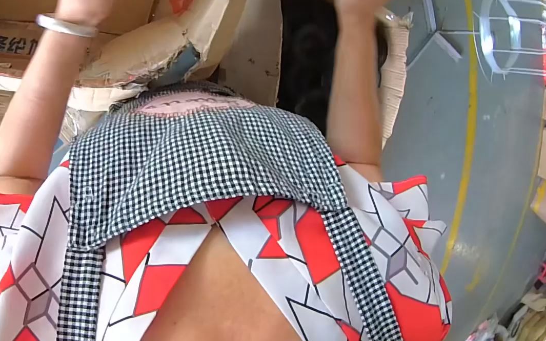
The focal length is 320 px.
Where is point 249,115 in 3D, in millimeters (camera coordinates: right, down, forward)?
(-19, -46, 262)

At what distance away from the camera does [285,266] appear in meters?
0.198

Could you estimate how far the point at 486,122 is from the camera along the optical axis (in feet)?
6.372

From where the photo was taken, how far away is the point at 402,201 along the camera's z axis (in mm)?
307

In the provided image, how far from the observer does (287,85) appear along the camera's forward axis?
78.7 cm

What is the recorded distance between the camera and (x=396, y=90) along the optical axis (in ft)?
2.545

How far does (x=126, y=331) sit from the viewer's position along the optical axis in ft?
0.466

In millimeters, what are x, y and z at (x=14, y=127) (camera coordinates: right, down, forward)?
(-251, -39, 233)

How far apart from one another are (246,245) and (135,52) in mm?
353

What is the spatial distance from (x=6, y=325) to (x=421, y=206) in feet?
1.145

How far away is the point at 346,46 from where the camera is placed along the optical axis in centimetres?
31.8

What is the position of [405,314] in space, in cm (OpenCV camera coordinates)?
(9.7, 9.9, 19.2)

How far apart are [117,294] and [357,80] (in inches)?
11.94

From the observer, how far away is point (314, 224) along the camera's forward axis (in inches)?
8.48

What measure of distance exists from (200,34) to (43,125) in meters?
0.241

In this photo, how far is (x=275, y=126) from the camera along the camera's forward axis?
26.0 centimetres

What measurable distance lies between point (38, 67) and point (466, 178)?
2.483m
